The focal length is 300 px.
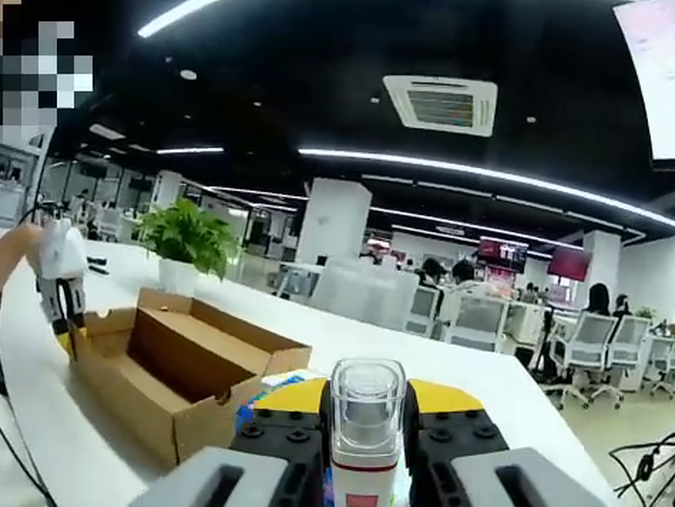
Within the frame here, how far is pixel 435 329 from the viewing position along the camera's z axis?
270.3 centimetres

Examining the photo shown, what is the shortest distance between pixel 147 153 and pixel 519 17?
619.4cm

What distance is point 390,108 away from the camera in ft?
9.462

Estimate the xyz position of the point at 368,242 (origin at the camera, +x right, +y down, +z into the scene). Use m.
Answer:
(0.533, -0.185, 5.192)

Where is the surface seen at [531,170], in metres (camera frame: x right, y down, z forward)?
(2.470, -1.061, 3.144)

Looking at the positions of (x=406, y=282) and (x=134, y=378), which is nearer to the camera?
(x=134, y=378)

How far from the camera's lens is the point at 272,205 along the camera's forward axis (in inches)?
205.75

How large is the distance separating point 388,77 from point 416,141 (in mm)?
1392

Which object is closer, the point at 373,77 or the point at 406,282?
the point at 406,282

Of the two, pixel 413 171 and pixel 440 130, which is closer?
pixel 440 130

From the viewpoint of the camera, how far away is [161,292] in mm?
513

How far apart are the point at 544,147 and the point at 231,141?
464.5 centimetres

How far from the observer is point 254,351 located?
1.620 ft

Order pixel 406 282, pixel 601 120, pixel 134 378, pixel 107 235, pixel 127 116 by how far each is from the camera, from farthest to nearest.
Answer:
pixel 107 235, pixel 127 116, pixel 601 120, pixel 406 282, pixel 134 378

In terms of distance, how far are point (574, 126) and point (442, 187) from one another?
2.727m

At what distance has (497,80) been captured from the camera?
6.291ft

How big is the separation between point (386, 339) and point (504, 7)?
2.063 meters

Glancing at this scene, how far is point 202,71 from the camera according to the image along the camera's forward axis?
8.901 ft

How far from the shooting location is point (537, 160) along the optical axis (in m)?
2.864

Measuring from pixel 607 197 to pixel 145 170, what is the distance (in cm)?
787.1

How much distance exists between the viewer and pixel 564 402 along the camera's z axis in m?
2.159

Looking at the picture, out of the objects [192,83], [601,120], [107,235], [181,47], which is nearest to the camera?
[601,120]

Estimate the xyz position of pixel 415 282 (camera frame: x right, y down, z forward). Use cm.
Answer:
(33.6, 12.8, 126.8)
